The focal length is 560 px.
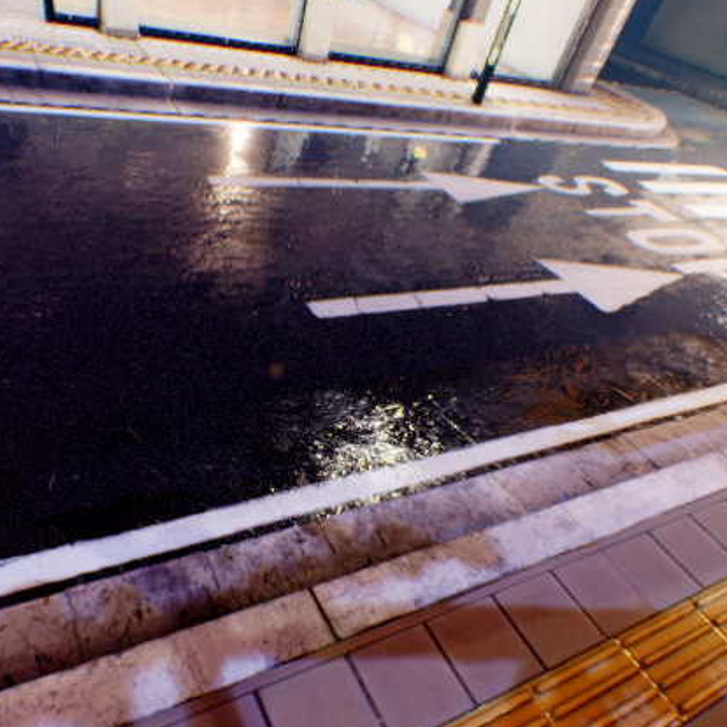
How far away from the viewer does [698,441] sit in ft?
13.1

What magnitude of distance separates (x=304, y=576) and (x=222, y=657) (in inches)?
23.6

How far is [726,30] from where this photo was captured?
23.9m

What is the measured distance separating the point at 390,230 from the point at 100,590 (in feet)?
13.9

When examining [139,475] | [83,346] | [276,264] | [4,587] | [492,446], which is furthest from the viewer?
[276,264]

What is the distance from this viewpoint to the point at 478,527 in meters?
2.79

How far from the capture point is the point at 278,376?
330 centimetres

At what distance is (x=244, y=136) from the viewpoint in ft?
21.2

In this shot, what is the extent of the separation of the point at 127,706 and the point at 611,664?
1774mm

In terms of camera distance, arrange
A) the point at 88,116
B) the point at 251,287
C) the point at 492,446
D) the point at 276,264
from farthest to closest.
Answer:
1. the point at 88,116
2. the point at 276,264
3. the point at 251,287
4. the point at 492,446

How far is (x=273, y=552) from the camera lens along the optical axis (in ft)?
7.60

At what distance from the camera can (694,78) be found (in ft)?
70.6

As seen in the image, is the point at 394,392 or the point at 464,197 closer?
the point at 394,392

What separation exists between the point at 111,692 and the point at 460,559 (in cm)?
144

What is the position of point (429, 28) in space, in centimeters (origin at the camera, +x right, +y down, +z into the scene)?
(143, -796, 1499)

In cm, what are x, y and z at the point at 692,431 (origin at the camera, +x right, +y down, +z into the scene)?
(217, 48, 408)

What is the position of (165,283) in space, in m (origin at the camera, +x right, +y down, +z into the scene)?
(-1.35, -0.53, 3.74)

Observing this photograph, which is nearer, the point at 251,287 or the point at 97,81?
the point at 251,287

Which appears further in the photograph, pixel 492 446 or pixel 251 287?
pixel 251 287

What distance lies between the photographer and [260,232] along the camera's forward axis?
4.71 m

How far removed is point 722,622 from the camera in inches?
98.6

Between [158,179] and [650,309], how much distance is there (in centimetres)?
456

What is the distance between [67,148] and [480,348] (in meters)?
4.02
